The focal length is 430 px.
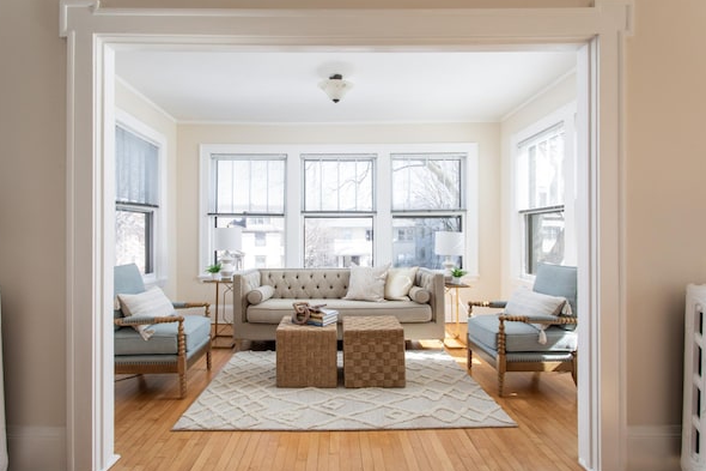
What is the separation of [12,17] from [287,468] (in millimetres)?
2760

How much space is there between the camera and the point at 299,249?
5.96 metres

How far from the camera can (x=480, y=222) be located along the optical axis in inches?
233

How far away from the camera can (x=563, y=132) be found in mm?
4388

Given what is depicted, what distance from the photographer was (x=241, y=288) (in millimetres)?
4436

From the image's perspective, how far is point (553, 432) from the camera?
2750 millimetres

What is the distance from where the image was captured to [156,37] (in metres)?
2.22

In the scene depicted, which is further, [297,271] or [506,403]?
[297,271]

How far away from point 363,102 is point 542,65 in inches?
77.0

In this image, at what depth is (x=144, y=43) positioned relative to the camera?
226 centimetres

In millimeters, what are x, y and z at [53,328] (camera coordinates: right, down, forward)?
(-1550, 482, 2204)

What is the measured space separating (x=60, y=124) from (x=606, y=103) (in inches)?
111

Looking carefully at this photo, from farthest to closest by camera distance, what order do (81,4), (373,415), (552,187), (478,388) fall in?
(552,187) > (478,388) > (373,415) > (81,4)

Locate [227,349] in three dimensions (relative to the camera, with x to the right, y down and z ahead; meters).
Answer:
(-1.37, 1.25, 4.71)

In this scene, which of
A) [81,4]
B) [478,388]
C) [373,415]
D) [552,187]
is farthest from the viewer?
[552,187]

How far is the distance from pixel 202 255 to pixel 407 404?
149 inches

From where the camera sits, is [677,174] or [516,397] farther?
[516,397]

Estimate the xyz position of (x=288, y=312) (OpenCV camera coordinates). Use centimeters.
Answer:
(-65, 78, 438)

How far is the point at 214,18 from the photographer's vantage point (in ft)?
7.27

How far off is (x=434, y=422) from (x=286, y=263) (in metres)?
3.55

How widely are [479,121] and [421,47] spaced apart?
3.86m

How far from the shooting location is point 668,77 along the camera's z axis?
89.2 inches
